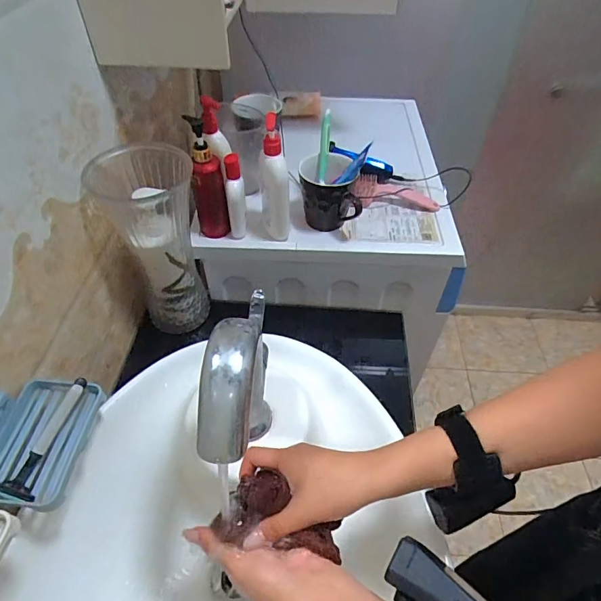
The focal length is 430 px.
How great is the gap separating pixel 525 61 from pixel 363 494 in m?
1.161

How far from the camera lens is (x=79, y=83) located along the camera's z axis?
1.784ft

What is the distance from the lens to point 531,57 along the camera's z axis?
41.36 inches

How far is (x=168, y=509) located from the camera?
0.520m

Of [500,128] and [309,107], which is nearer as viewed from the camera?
[309,107]

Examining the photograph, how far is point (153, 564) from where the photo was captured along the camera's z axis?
49.2 centimetres

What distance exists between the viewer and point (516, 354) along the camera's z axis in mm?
1539

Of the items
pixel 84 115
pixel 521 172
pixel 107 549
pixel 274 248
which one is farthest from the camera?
pixel 521 172

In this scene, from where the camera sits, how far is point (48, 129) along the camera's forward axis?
1.614 ft

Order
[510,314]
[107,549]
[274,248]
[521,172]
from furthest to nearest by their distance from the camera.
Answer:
[510,314] > [521,172] > [274,248] > [107,549]

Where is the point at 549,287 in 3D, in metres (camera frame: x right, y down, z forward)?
(0.969, -0.049, 1.664)

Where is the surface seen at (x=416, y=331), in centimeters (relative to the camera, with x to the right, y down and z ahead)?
(23.2, 6.2, 85.4)

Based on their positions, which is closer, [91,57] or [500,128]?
[91,57]

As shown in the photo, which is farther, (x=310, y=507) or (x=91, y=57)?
(x=91, y=57)

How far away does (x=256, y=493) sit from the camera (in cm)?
34.5

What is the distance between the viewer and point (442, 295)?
0.789 meters

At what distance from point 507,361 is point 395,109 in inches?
38.17

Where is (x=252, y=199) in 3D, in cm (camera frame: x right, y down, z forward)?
(-8.8, -18.7, 79.0)

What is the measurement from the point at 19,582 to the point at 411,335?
2.286 feet

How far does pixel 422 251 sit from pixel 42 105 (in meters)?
0.567

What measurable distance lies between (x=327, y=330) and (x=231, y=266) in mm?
207

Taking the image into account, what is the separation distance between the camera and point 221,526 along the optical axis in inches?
13.94

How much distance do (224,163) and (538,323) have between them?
144.0cm
